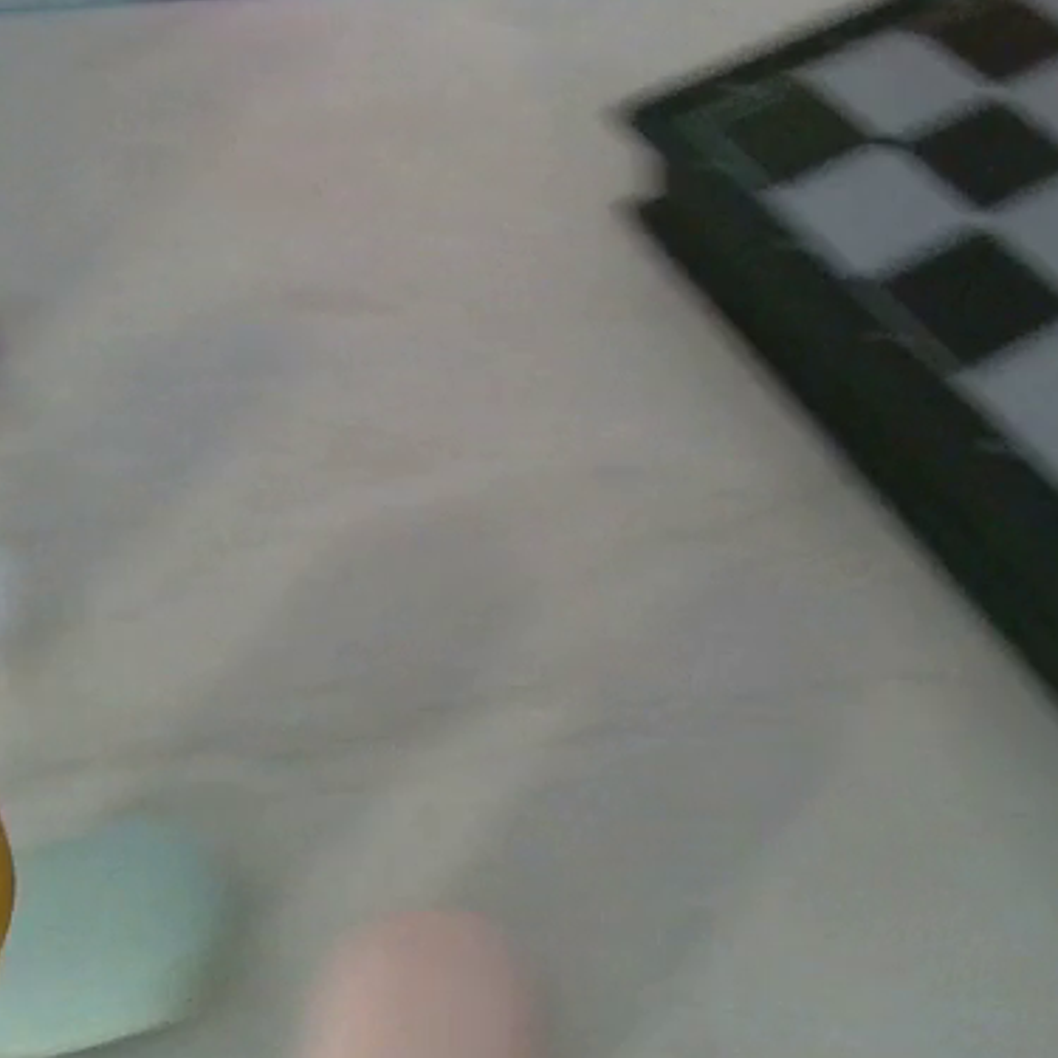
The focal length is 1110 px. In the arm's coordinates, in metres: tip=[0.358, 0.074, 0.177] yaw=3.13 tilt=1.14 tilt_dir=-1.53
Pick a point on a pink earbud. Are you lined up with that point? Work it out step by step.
Pink earbud: at (418, 1002)
Spot straight below the gripper: below the image
Offset right in the image: about -0.042 m
Offset up in the image: about 0.015 m
Image right, in the arm's axes = (cos(yaw), sin(yaw)) = (cos(3.13), sin(3.13)) = (-1.000, 0.012)
Image up, in the arm's axes = (-sin(yaw), cos(yaw)) = (-0.012, -1.000)
Move = offset right * image right + offset up * image up = -0.042 * (-1.000, 0.012) + 0.015 * (-0.012, -1.000) = (0.042, -0.016) m
New position = tip + move = (0.358, 0.074) + (0.042, -0.016) = (0.400, 0.058) m
Length of the move = sqrt(0.042^2 + (-0.016)^2) = 0.045 m
Lined up (within 0.02 m)? 0.045 >= 0.02, so no
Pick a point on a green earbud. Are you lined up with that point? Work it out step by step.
Green earbud: at (102, 938)
Spot straight below the gripper: below the image
Offset right in the image: about -0.109 m
Offset up in the image: about 0.028 m
Image right, in the arm's axes = (cos(yaw), sin(yaw)) = (cos(3.13), sin(3.13)) = (-1.000, 0.012)
Image up, in the arm's axes = (-sin(yaw), cos(yaw)) = (-0.012, -1.000)
Move = offset right * image right + offset up * image up = -0.109 * (-1.000, 0.012) + 0.028 * (-0.012, -1.000) = (0.109, -0.029) m
New position = tip + move = (0.358, 0.074) + (0.109, -0.029) = (0.467, 0.045) m
Length of the move = sqrt(0.109^2 + (-0.029)^2) = 0.113 m
Lined up (within 0.02 m)? 0.113 >= 0.02, so no
